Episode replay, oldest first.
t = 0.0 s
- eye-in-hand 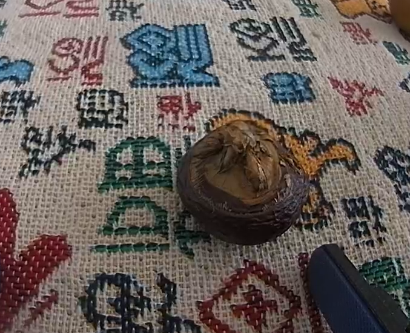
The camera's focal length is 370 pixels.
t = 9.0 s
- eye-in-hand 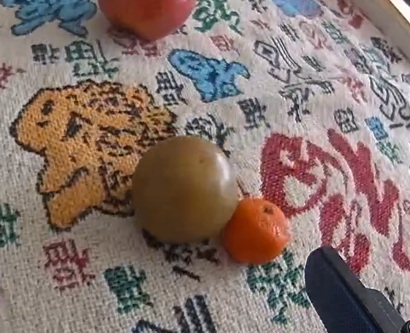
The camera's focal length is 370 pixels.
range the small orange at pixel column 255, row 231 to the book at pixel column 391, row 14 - 406 mm
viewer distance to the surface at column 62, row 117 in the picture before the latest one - 144 mm
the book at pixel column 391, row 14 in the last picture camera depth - 420 mm
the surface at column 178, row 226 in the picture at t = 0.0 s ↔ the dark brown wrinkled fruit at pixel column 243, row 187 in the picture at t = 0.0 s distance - 29 mm
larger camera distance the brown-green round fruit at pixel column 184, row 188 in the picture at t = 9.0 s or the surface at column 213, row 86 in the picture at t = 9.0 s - The surface at column 213, row 86 in the picture at t = 9.0 s
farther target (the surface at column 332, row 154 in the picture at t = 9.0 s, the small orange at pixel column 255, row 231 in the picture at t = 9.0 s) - The surface at column 332, row 154 in the picture at t = 9.0 s
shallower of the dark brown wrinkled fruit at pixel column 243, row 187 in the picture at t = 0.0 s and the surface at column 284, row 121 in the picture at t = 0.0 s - The dark brown wrinkled fruit at pixel column 243, row 187 in the picture at t = 0.0 s
